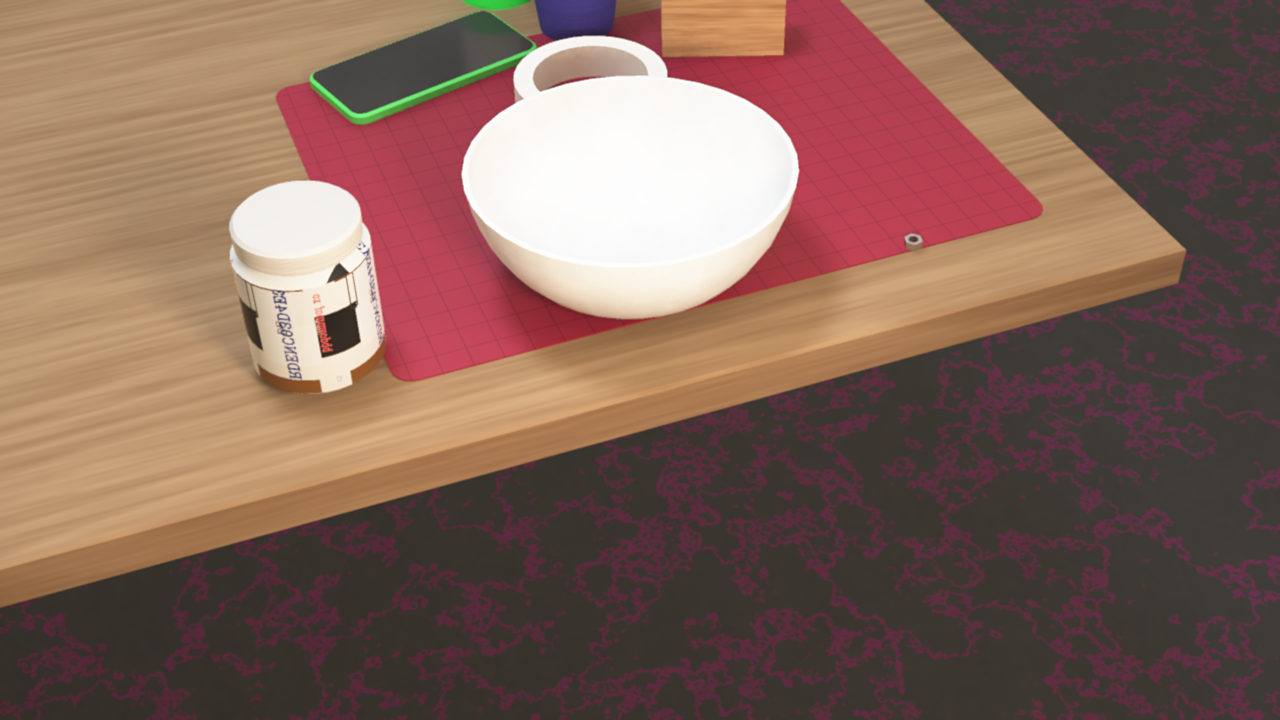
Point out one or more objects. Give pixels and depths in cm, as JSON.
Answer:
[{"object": "bowl", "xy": [630, 192], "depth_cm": 100.2}, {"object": "phone", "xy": [421, 67], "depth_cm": 112.6}]

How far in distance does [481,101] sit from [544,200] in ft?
0.51

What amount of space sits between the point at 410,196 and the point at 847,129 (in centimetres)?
28.5

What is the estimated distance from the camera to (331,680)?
1738mm

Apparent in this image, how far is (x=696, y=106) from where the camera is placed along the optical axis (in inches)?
38.79

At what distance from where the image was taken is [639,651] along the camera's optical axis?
176.0 centimetres

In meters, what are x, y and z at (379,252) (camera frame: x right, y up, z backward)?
(-0.155, 0.064, -0.984)

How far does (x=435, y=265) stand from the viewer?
0.97 m

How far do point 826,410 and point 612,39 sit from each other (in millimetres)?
993

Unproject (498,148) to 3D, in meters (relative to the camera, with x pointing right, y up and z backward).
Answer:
(-0.082, 0.123, -0.960)

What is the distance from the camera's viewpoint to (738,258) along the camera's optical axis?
2.864 ft

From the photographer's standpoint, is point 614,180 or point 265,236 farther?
point 614,180

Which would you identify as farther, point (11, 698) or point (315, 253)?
point (11, 698)

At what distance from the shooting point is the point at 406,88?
1106mm

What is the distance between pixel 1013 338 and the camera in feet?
7.01

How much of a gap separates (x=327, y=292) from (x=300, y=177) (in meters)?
0.23

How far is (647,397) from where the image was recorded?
0.89 metres

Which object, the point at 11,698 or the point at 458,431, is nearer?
the point at 458,431
